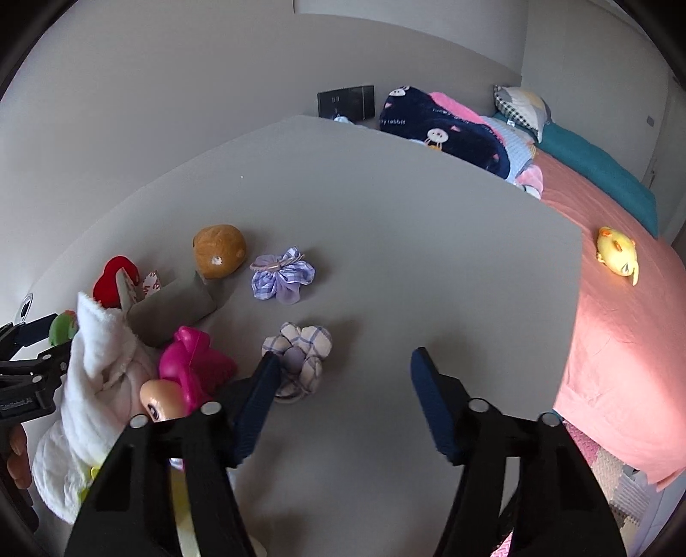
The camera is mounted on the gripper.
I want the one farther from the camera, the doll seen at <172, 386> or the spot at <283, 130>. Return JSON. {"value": "spot at <283, 130>"}
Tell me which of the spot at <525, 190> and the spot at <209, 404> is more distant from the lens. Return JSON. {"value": "spot at <525, 190>"}
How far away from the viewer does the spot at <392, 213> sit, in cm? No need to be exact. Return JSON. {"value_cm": 21}
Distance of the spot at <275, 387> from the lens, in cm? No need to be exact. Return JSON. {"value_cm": 11}
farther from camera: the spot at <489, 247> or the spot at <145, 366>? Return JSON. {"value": "spot at <489, 247>"}
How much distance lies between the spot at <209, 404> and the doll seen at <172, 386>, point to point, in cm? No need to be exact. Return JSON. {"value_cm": 3}
